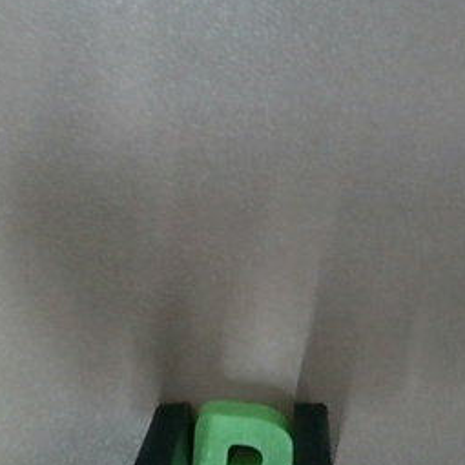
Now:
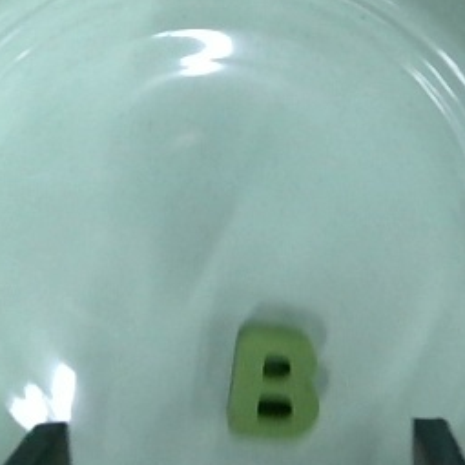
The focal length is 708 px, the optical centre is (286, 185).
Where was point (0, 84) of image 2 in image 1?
out of view
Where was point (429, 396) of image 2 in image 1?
out of view
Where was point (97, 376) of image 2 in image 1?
out of view
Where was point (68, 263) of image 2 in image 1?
out of view
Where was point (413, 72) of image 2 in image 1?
out of view
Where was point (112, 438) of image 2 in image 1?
out of view
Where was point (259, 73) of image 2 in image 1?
out of view
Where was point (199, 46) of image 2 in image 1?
out of view
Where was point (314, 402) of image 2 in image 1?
out of view
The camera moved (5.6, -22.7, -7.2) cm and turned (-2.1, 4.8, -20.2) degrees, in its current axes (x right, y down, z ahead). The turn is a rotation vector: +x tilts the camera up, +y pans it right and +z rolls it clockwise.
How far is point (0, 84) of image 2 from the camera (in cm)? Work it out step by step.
Match in image 1: out of view, so can't triangulate
Estimated depth ≈ 18.0 cm
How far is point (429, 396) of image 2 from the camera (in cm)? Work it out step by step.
Match in image 1: out of view, so can't triangulate
Estimated depth ≈ 20.2 cm
